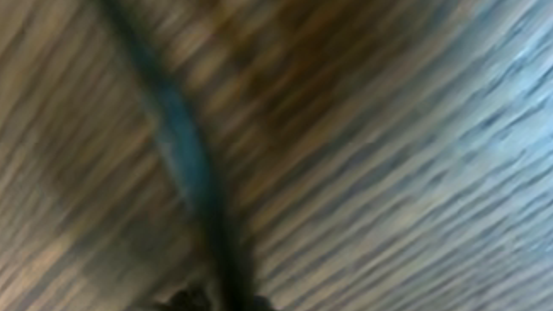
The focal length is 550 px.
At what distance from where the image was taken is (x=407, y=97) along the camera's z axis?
78 millimetres

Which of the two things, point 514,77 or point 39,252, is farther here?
point 39,252

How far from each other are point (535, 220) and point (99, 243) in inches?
2.88

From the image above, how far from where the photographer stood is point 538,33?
71mm

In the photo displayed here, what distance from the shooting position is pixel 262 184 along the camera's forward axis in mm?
89

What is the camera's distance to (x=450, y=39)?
7.3 centimetres

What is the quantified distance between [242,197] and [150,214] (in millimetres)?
17

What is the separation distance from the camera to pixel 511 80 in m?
0.07

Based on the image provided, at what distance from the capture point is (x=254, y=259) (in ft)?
0.32

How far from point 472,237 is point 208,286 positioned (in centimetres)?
4.7

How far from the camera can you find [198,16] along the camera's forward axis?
74mm

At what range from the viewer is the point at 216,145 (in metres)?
0.09

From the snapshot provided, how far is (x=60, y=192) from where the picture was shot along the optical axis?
9.5cm

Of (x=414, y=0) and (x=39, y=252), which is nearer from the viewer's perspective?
(x=414, y=0)

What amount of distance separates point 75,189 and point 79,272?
2.1cm

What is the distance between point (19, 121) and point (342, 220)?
0.06 meters

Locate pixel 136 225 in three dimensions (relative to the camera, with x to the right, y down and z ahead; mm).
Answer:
(-25, 12, 97)

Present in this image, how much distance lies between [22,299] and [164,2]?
7.4cm

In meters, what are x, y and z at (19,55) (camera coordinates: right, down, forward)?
(-0.039, -0.015, 0.080)

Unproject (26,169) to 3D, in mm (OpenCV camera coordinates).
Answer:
(-43, 2, 93)
